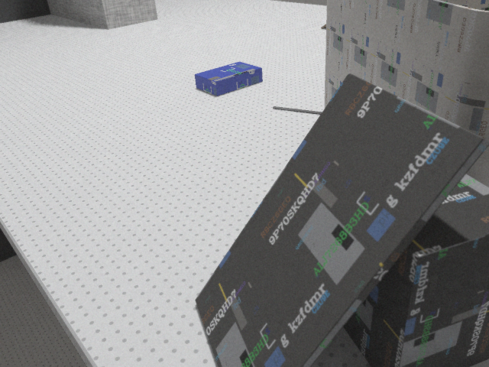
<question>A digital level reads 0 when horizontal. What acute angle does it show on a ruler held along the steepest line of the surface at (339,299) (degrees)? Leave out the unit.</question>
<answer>51</answer>
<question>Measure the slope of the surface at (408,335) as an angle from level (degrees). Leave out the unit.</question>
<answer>90</answer>
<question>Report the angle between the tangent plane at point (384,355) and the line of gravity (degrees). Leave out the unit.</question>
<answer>0</answer>
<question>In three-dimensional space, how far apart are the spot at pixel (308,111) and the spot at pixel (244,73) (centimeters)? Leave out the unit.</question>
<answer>16</answer>
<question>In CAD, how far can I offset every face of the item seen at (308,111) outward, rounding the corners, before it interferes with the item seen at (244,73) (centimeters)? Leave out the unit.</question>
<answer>11</answer>
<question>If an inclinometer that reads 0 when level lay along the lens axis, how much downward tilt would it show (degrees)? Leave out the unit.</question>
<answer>31</answer>
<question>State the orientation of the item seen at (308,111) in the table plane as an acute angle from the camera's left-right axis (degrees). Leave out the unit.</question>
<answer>27</answer>
